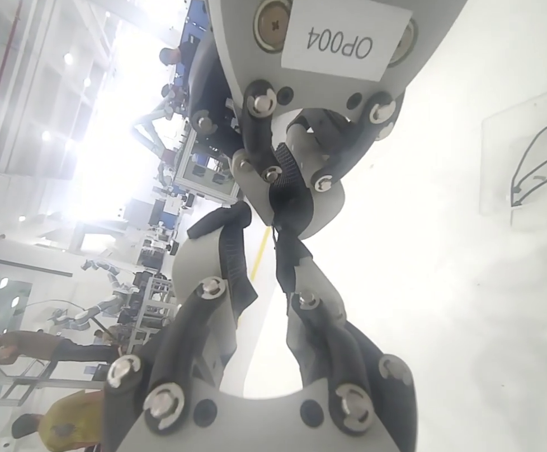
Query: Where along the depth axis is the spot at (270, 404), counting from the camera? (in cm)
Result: 5.9 cm
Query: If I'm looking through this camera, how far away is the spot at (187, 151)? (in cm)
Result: 324.8 cm
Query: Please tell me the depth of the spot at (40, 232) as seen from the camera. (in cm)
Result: 497.8 cm
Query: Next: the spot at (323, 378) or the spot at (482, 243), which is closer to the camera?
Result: the spot at (323, 378)
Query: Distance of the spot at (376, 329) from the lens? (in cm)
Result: 31.2 cm
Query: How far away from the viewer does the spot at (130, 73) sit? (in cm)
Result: 536.8 cm
